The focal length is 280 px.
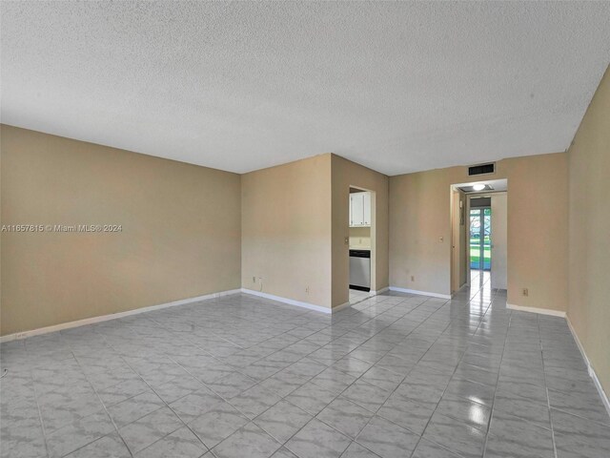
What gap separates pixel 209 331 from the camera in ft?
12.0

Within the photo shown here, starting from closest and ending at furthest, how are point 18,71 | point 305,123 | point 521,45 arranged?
1. point 521,45
2. point 18,71
3. point 305,123

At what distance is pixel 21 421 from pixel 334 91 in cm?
341

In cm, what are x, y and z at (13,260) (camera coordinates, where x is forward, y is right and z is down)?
(331, -348, 37)

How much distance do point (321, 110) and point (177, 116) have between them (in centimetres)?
158

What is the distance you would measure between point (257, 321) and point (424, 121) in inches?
134

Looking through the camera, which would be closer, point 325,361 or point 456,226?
point 325,361

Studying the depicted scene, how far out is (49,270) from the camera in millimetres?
3564

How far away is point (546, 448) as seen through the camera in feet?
5.46

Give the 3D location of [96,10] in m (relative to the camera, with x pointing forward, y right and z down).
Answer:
(1.56, -1.18, -1.23)

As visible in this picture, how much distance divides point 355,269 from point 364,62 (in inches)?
186

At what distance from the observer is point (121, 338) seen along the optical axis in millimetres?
3410

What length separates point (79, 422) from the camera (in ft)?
6.24

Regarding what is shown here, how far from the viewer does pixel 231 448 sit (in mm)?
1665

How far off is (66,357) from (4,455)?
58.5 inches

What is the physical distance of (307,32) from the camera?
1.74 meters

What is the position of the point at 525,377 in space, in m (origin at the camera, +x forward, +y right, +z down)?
(2.49, 1.99, 1.33)

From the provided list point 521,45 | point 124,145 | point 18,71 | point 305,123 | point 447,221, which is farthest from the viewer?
point 447,221

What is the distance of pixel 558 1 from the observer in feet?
4.85

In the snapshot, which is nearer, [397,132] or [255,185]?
[397,132]

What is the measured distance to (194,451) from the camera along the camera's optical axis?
1640 mm

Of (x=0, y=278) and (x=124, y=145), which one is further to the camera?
(x=124, y=145)

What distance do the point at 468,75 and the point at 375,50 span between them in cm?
87
